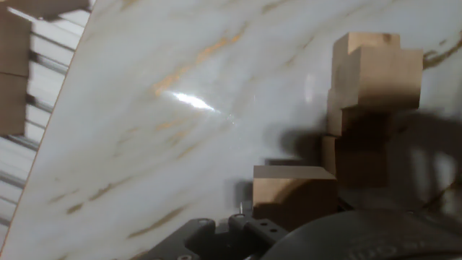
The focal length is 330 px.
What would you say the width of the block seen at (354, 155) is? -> I'd say 0.060m.
